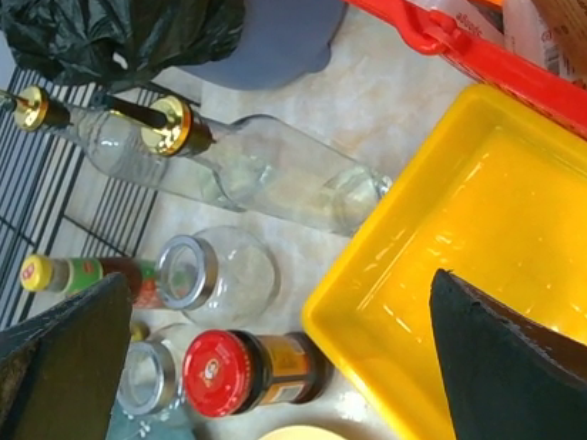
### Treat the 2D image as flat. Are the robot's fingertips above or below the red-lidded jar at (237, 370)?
In the 2D image, the robot's fingertips are above the red-lidded jar at (237, 370).

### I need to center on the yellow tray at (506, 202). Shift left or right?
The answer is right.

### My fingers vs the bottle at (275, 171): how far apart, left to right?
It's 1.0 centimetres to the left.

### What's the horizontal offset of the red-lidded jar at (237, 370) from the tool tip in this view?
About 4.0 centimetres to the left, I think.

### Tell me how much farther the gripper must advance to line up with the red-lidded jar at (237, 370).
Around 9.4 centimetres to go.

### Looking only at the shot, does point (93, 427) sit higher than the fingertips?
No.

